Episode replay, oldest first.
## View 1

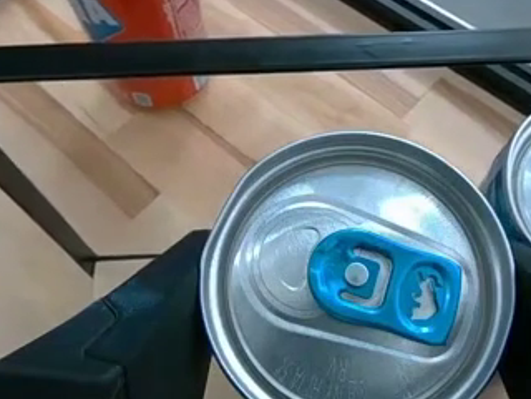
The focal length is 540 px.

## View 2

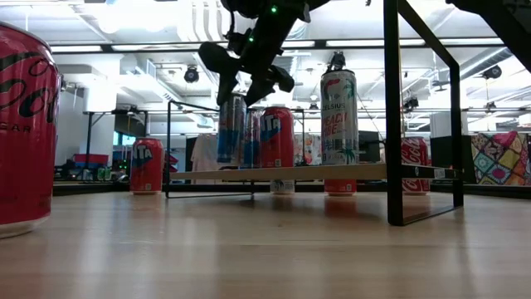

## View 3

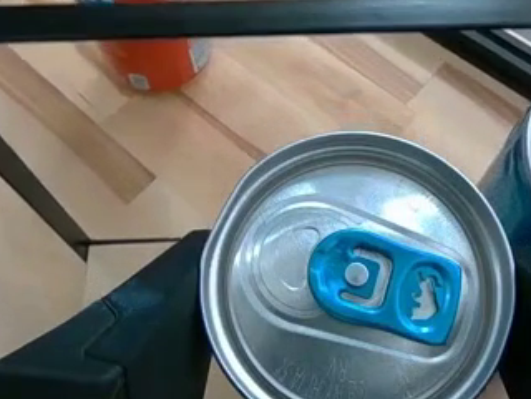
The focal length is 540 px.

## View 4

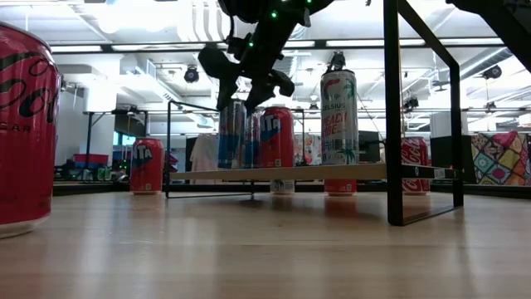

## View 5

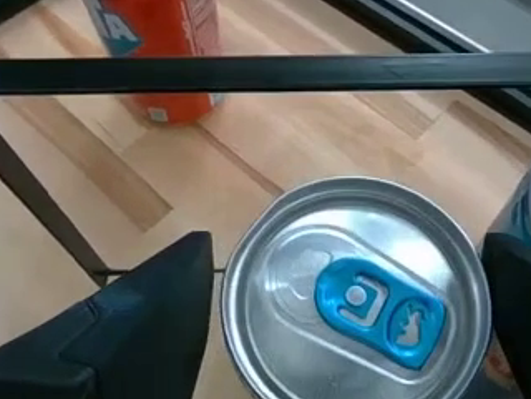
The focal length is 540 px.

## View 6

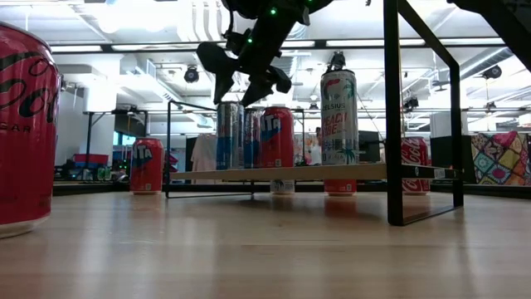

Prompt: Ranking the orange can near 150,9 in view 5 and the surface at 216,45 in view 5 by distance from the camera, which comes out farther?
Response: the surface at 216,45 in view 5

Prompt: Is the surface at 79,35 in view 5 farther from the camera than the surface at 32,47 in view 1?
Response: yes

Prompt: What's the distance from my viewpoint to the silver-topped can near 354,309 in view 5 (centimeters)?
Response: approx. 9.9 cm

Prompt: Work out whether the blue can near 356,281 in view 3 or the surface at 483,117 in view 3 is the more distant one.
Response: the surface at 483,117 in view 3

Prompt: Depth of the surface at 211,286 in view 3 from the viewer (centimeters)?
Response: approx. 8.9 cm

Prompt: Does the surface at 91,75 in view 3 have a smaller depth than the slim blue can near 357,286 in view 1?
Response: no

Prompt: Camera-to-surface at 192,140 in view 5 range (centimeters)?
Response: approx. 34.0 cm

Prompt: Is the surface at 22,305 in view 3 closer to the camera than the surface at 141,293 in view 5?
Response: no

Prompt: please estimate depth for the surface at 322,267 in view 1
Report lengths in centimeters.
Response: approx. 8.9 cm

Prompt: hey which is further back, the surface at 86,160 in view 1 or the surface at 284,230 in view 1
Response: the surface at 86,160 in view 1

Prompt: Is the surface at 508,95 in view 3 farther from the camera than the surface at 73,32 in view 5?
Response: no

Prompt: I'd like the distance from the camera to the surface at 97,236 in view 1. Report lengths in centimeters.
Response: approx. 31.0 cm

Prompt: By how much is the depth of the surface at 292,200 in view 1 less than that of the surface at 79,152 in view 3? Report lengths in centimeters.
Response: 22.6 cm

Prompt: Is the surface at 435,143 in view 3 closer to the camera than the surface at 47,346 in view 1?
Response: no

